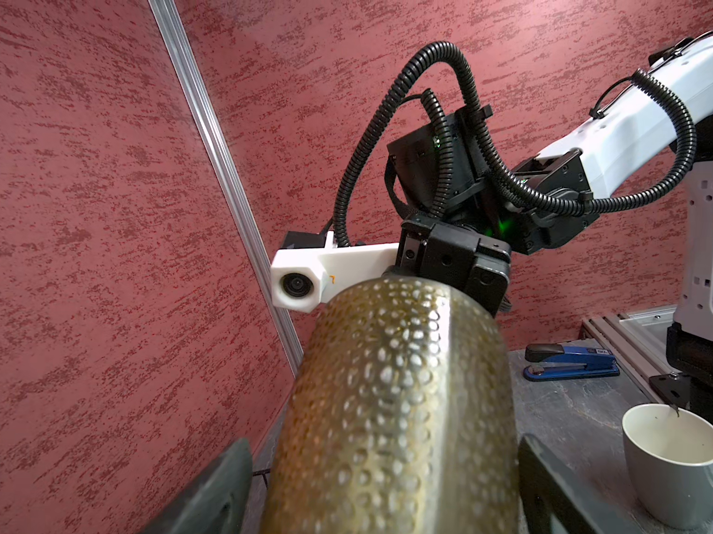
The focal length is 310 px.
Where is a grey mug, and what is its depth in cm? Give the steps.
Location: (680, 498)
Opposite edges: (655, 517), (708, 422)
Apparent size = sqrt((708 - 655)^2 + (517 - 422)^2) = 109 px
Real size ≈ 11.6 cm
Depth = focal length * real size / apparent size = 310 * 11.6 / 109 = 33.0 cm
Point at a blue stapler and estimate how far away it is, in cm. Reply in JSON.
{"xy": [557, 361], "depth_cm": 58.6}
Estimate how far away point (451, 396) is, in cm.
7.3
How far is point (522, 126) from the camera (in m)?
0.625
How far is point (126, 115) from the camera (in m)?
0.523
